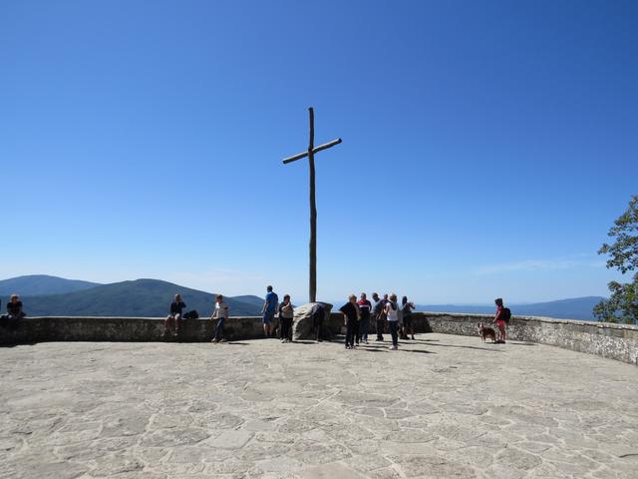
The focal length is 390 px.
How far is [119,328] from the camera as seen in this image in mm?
13195

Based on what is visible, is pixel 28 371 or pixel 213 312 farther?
pixel 213 312

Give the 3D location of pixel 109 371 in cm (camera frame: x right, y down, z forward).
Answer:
(-425, 268, 792)

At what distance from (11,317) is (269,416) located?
11.3 meters

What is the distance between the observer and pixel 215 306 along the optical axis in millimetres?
12719

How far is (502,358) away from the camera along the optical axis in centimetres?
1002

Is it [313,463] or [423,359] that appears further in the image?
[423,359]

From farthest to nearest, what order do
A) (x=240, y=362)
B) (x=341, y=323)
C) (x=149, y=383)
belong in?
(x=341, y=323)
(x=240, y=362)
(x=149, y=383)

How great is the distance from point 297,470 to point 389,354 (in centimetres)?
745

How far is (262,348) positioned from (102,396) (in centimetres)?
568

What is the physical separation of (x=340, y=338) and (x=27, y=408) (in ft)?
33.3

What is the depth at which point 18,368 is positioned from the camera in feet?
26.5

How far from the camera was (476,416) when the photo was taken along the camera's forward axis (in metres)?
5.14

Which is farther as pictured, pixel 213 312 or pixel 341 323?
pixel 341 323

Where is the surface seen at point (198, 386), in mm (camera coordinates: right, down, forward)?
(-2060, 2522, 6699)

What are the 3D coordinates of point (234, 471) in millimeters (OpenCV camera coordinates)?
(-759, 2089, 3521)

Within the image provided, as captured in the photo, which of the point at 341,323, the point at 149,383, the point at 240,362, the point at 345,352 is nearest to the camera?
the point at 149,383

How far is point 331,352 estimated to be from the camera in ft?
35.1

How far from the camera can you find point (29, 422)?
473 centimetres

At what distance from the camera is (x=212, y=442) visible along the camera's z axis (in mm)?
4188

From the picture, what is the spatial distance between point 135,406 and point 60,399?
1.29 metres

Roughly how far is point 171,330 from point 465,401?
1022 centimetres

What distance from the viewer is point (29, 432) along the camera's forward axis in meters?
4.40
